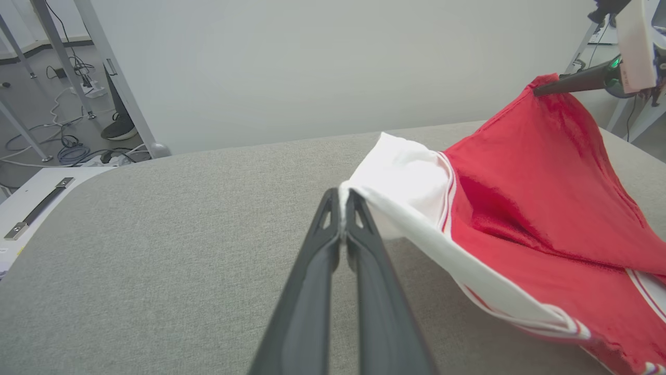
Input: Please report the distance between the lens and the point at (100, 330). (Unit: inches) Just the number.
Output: 8.6
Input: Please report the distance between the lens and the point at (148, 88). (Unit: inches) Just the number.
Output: 21.9
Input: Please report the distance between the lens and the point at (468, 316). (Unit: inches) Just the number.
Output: 9.2
